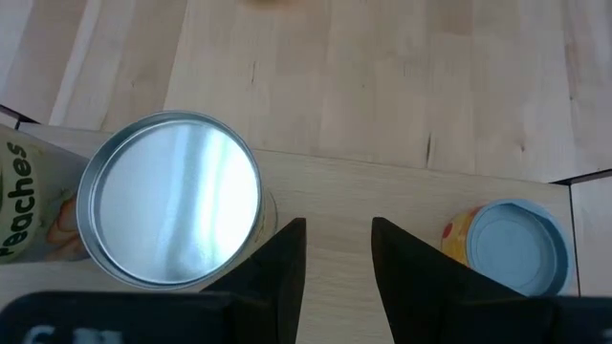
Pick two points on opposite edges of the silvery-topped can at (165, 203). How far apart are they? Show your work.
True size ~ 6.9 cm
Endpoints: (84, 244), (254, 159)
Apparent size = sqrt((254 - 84)**2 + (244 - 159)**2) = 190 px
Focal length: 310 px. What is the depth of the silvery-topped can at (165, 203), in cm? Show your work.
Distance = focal length * true size / apparent size = 310 * 6.9 / 190 = 11.3 cm
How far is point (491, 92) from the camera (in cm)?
29.1
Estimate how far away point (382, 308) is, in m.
0.20
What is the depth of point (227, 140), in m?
0.12
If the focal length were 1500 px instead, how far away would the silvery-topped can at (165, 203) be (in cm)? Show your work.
Distance = focal length * true size / apparent size = 1500 * 6.9 / 190 = 54.5 cm
